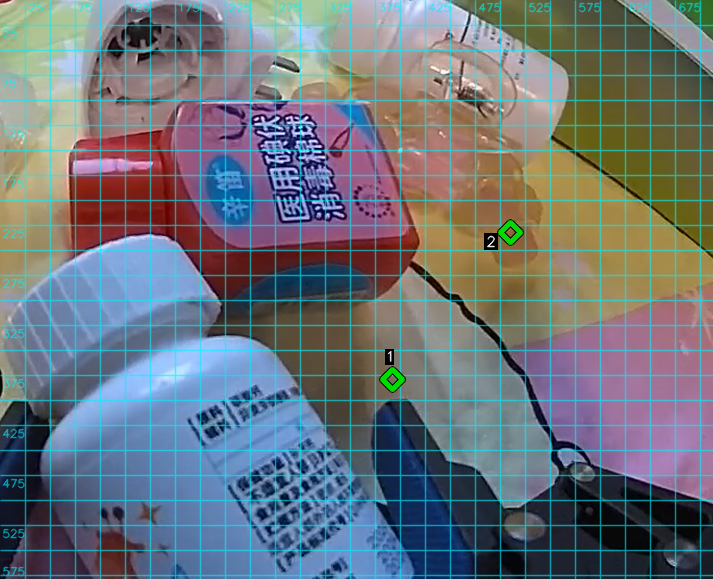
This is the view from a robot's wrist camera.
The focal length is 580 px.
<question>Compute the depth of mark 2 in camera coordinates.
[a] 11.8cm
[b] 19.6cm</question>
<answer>b</answer>
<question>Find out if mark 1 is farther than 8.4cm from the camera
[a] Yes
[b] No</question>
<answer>a</answer>
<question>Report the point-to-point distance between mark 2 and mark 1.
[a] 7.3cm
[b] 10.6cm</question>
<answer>a</answer>
